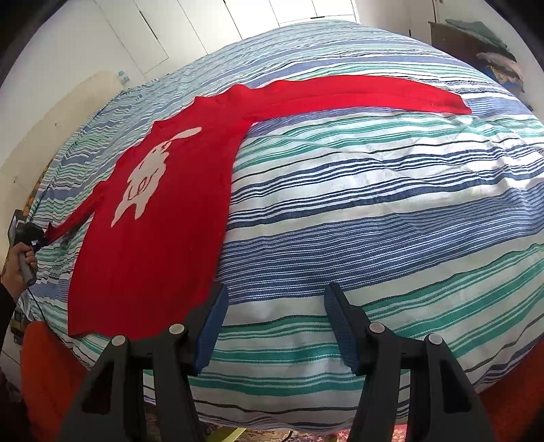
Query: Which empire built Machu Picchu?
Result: The Inca Empire
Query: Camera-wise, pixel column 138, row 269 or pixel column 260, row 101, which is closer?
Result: Pixel column 138, row 269.
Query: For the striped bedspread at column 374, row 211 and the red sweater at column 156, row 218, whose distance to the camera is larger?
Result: The red sweater.
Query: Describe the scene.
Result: A red long-sleeved top with a pale design on its front is spread out on a bed with a striped cover. Black gripper fingers reach in from the bottom edge, and a hand holding a dark device is visible at the left. White cabinets or panels stand in the background.
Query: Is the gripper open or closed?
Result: Open
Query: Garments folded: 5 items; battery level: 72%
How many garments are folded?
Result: 5 items have been folded.
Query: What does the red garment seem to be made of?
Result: Soft knit or fabric
